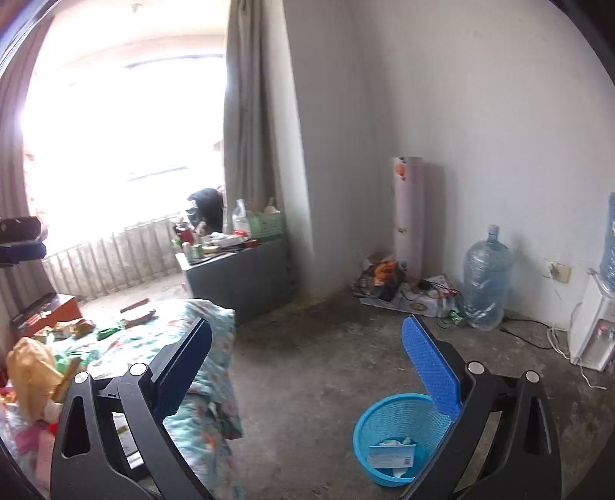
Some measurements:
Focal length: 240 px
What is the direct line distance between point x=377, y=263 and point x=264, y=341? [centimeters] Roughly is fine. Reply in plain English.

roughly 76 cm

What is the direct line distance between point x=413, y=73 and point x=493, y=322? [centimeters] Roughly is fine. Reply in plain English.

roughly 146 cm

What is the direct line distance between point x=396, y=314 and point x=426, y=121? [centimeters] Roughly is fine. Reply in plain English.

roughly 111 cm

